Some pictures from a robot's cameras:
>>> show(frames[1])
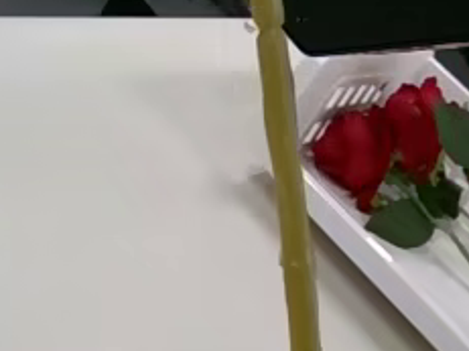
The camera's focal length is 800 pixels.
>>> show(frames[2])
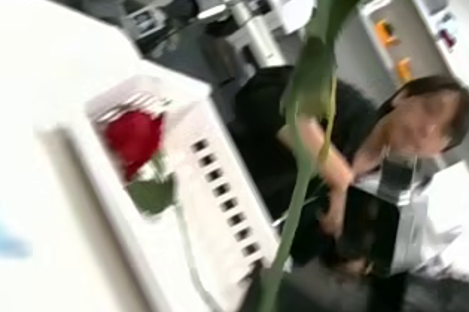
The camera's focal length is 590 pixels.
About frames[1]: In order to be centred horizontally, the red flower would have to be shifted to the left.
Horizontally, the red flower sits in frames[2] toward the left.
